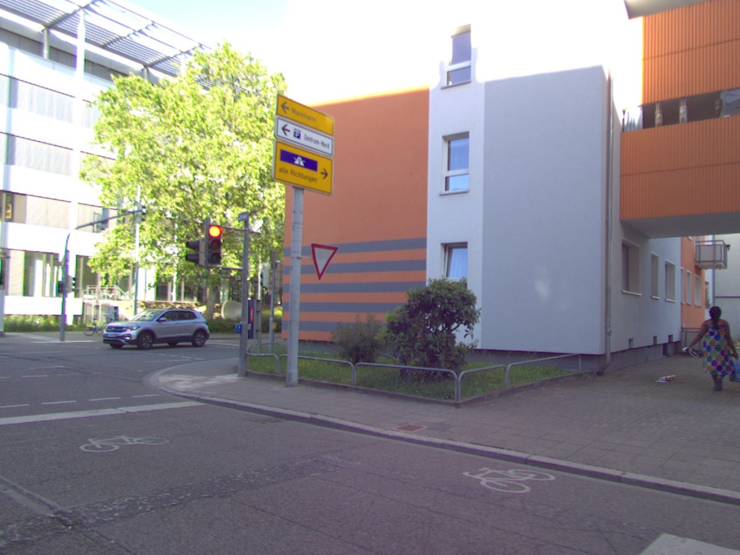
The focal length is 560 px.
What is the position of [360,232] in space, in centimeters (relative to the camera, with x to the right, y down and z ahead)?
(-22, -126, 1625)

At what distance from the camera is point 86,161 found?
119 feet

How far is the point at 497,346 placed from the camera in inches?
527

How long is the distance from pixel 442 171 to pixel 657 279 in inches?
321

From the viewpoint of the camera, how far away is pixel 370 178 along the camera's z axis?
16.2 m

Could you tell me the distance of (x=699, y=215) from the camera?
41.0ft

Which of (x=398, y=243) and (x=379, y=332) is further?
(x=398, y=243)

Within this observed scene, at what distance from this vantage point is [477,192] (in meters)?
14.0

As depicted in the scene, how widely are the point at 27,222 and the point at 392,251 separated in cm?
3536

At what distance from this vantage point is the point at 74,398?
1015 cm

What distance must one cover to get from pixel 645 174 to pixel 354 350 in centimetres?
800

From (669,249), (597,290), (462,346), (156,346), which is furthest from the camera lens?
(156,346)

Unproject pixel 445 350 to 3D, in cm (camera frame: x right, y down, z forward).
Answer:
(136, 128, 997)

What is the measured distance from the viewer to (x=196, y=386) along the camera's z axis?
1185cm

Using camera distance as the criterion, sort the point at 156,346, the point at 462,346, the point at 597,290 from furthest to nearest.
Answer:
the point at 156,346 > the point at 597,290 > the point at 462,346

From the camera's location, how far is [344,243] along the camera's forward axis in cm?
1660

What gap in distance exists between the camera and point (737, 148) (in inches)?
464

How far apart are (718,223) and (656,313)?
13.3 ft

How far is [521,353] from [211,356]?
1176 cm

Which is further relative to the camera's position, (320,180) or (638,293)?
(638,293)

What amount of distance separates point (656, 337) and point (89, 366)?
1650cm

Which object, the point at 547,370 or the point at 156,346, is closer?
the point at 547,370

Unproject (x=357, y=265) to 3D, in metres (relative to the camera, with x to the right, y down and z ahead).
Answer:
(-0.31, -0.32, 16.25)
